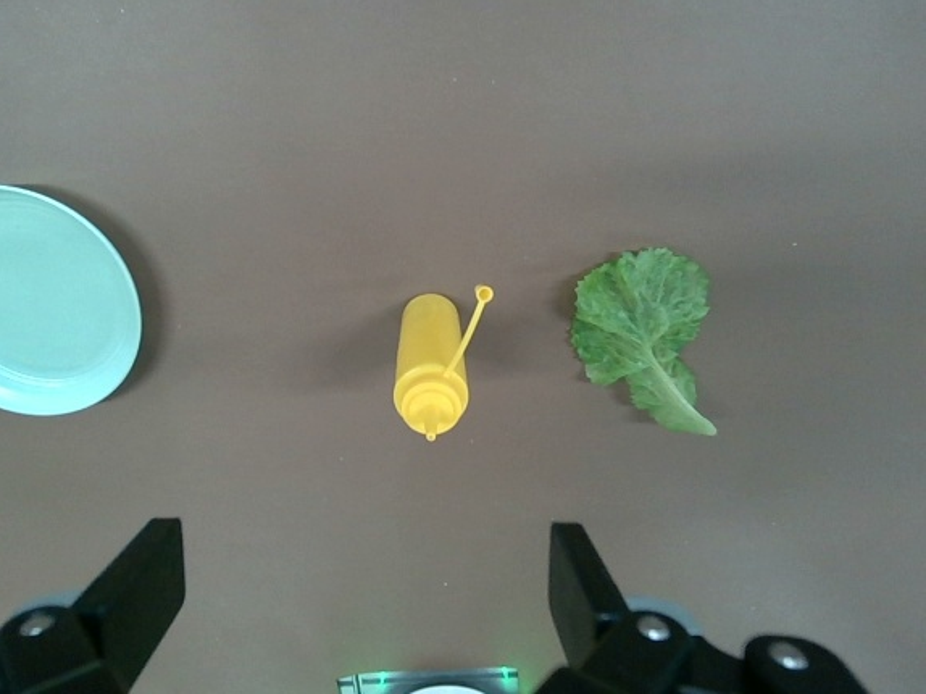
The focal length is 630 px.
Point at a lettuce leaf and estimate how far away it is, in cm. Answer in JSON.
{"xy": [639, 331], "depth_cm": 50.1}
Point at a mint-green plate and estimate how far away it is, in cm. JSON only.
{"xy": [15, 299], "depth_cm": 51.8}
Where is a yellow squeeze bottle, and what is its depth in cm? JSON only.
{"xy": [434, 363], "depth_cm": 39.2}
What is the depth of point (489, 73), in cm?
45.5
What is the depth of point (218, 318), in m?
0.528
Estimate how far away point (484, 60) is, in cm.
45.2
